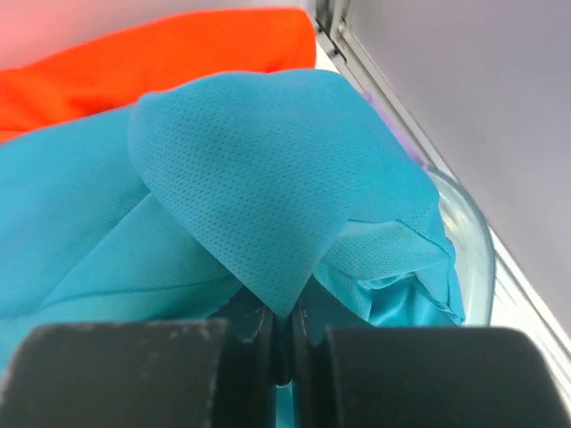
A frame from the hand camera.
(1) Depth check: which is nearer the camera, the teal shirt at (241, 178) or the basin at (469, 233)?
Solution: Weighing the teal shirt at (241, 178) against the basin at (469, 233) for camera distance, the nearer is the teal shirt.
(2) Does the spot at (126, 70) appear deeper in the image than the spot at (388, 58)?
Solution: no
(3) The spot at (268, 245): less than 0.18 m from camera?
Solution: yes
(4) Give me the range from the camera to the spot at (34, 19). Answer in metres.
Solution: From the lens, the spot at (34, 19) is about 0.215 m away.
